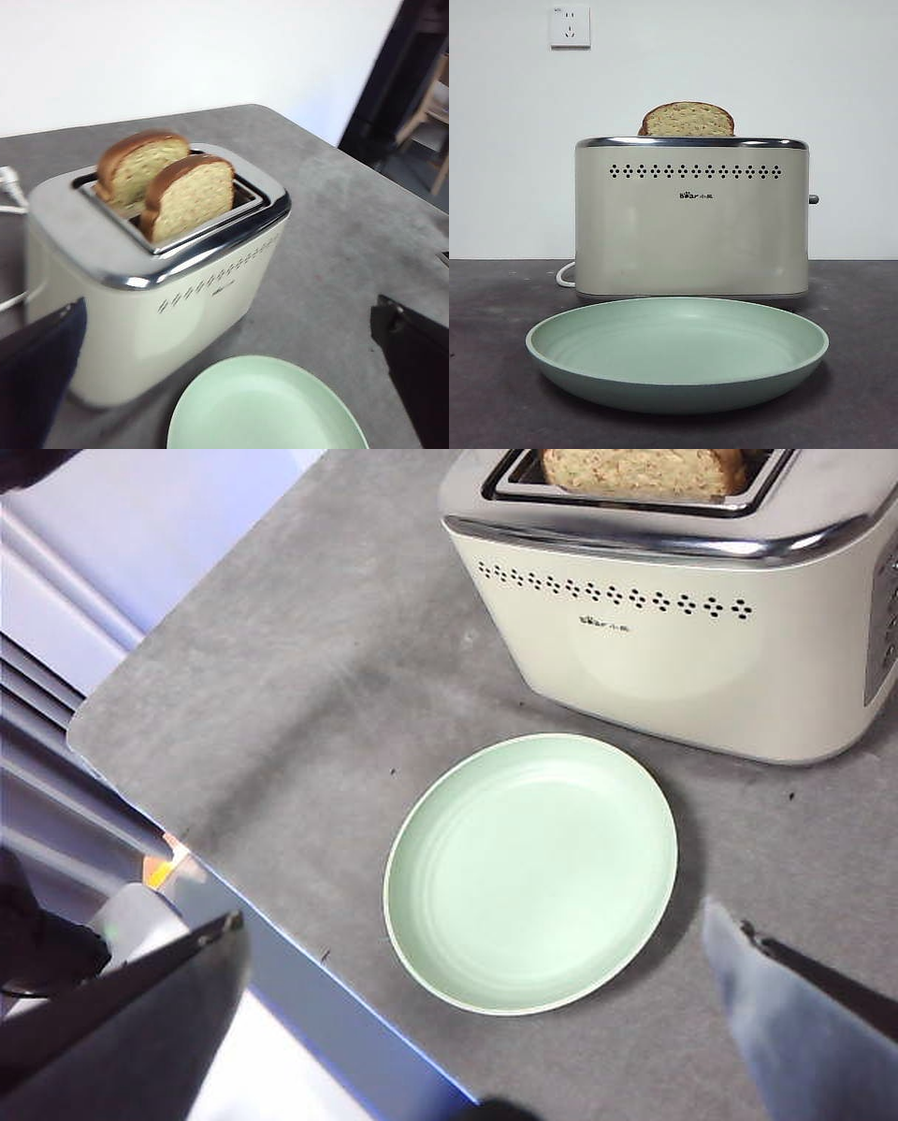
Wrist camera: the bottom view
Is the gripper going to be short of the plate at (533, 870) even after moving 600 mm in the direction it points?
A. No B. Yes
A
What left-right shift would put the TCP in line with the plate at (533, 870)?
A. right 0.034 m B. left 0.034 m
A
